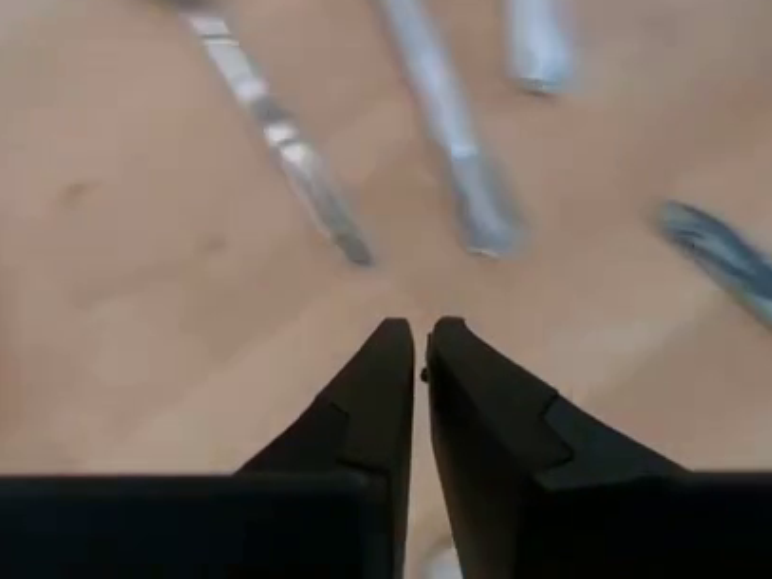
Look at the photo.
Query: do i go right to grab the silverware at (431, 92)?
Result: Yes
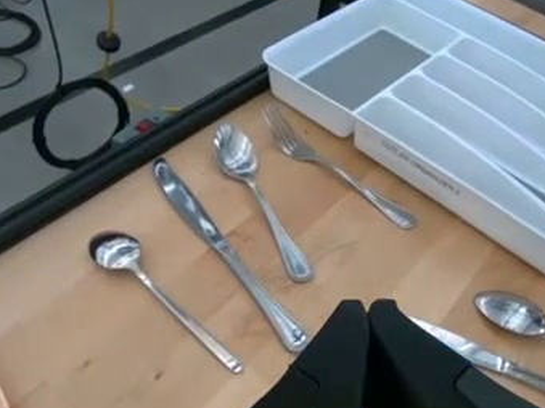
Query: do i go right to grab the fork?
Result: Yes
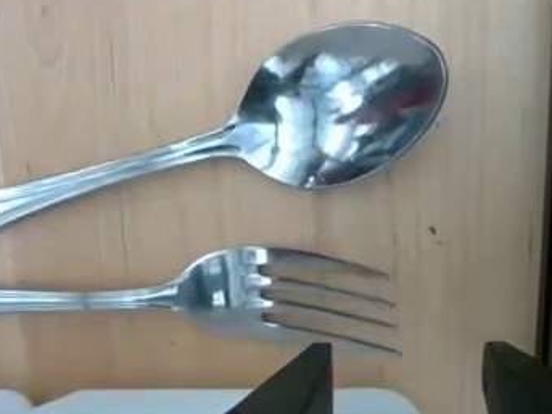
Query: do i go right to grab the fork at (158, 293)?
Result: No
